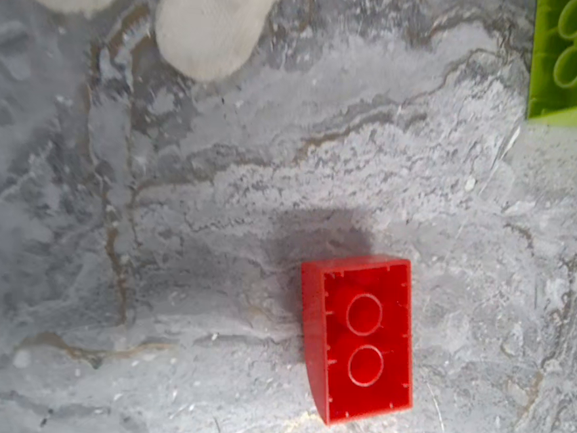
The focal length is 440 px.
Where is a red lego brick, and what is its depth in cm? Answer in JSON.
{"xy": [358, 346], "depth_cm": 14.2}
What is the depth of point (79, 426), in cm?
14.3
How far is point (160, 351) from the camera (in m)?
0.147
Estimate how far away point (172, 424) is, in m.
0.151
